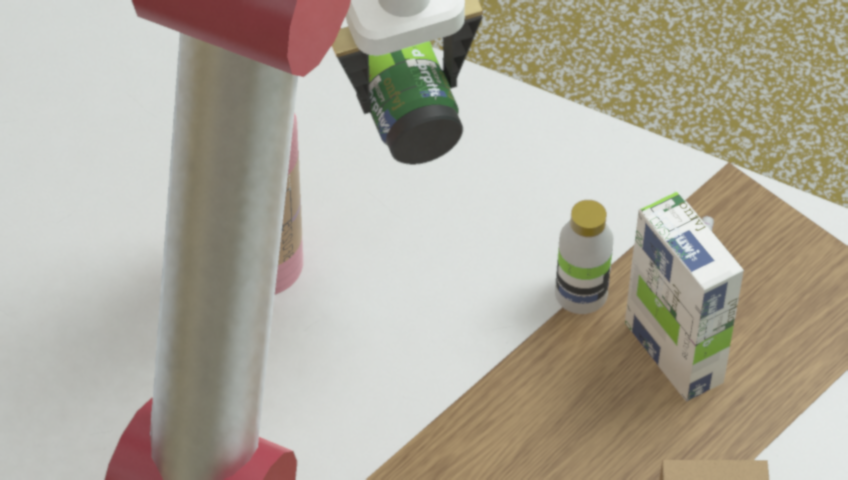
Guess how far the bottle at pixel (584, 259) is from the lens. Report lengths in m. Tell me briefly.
The depth is 2.20 meters.
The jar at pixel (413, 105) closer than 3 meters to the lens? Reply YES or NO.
YES
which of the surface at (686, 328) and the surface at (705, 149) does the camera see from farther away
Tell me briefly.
The surface at (705, 149) is deeper.
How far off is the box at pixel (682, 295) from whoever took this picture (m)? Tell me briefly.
2.12 meters or so.
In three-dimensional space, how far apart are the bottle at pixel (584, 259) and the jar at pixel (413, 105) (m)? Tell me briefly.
Best guess: 0.22 meters.
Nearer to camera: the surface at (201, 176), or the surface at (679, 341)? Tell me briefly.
I'd say the surface at (201, 176).
